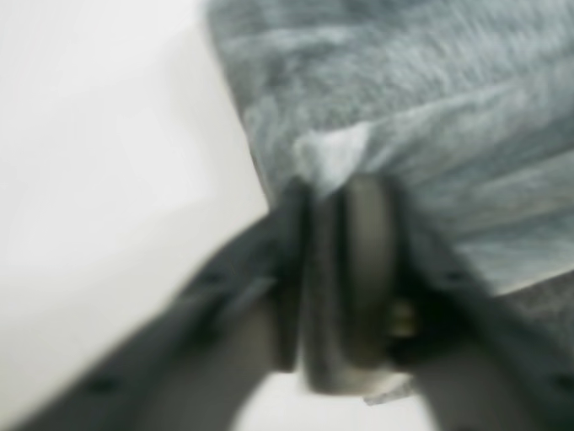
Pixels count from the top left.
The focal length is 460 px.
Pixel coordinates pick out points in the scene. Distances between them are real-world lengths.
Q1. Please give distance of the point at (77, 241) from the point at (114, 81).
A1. The Euclidean distance from the point at (77, 241) to the point at (114, 81) measures 73 mm.

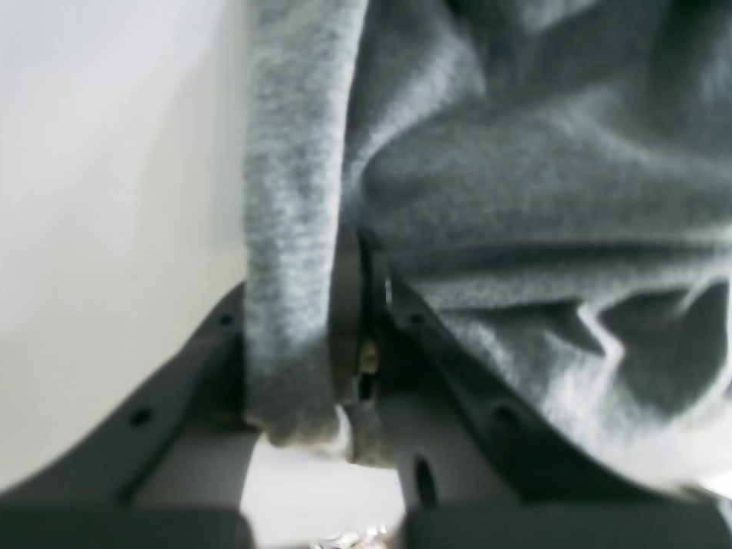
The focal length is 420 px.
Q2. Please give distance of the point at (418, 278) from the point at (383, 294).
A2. The Euclidean distance from the point at (418, 278) to the point at (383, 294) measures 23 mm.

